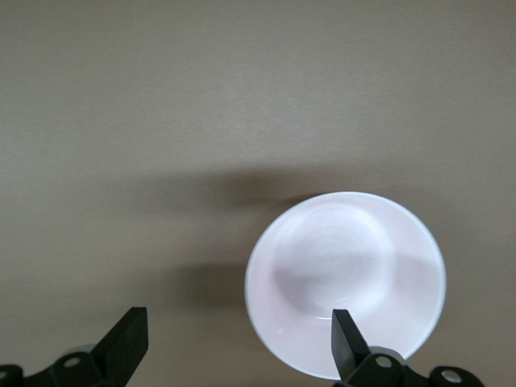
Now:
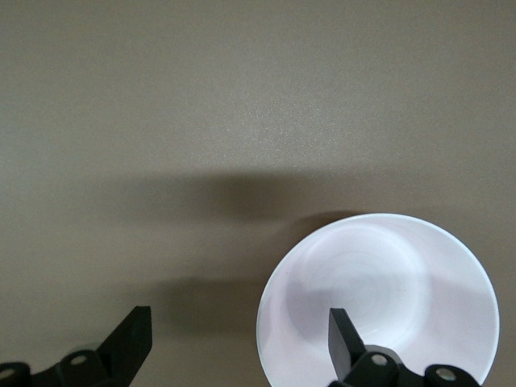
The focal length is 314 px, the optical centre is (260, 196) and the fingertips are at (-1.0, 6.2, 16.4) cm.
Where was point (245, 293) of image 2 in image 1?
[236, 270]
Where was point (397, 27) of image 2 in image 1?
[360, 33]
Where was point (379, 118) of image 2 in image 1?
[347, 111]
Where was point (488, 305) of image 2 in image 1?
[438, 276]
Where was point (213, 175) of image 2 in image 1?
[207, 166]
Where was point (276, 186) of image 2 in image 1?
[262, 175]
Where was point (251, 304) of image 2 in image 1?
[242, 279]
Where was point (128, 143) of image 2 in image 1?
[132, 141]
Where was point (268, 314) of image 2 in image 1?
[258, 285]
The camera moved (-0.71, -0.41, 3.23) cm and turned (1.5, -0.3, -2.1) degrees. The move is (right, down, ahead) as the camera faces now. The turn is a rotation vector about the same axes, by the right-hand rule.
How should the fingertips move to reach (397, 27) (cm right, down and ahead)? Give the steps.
Match in image 1: (360, 33)
Lens distortion: small
With the camera's turn undone = (360, 33) rotated by (-1.5, 0.3, 2.1) degrees = (366, 47)
Disparity in x = 366 - 397 = -31 px
Pixels from centre = 366 - 260 = 106 px
Depth = (focal length * move right - pixels from centre * move ahead) / disparity = (314 * (-0.71) - 106 * 3.23) / (-31) = (-222.94 - 342.38) / (-31) = -565.32 / (-31) = 18.2 cm
Right of the camera ≈ 8.1 cm
Down from the camera ≈ -9.9 cm
Offset = (right, down, depth) - fingertips = (8.1, -9.9, 18.2) - (-1.0, 6.2, 16.4) = (9.1, -16.1, 1.8) cm
Is that point where the fingertips would close? no
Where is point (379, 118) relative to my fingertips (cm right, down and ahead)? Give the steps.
Match in image 1: (347, 111)
Lens distortion: small
With the camera's turn undone = (347, 111) rotated by (-1.5, 0.3, 2.1) degrees = (351, 123)
Disparity in x = 351 - 379 = -28 px
Pixels from centre = 351 - 260 = 91 px
Depth = (focal length * move right - pixels from centre * move ahead) / disparity = (314 * (-0.71) - 91 * 3.23) / (-28) = (-222.94 - 293.93) / (-28) = -516.87 / (-28) = 18.5 cm
Right of the camera = (x - centre x) * depth / focal length = (379 - 260) * 18.5 / 314 = 7.0 cm
Down from the camera = (y - centre y) * depth / focal length = (118 - 196) * 18.5 / 314 = -4.6 cm
Offset = (right, down, depth) - fingertips = (7.0, -4.6, 18.5) - (-1.0, 6.2, 16.4) = (8.0, -10.8, 2.1) cm
Is that point where the fingertips would close? no
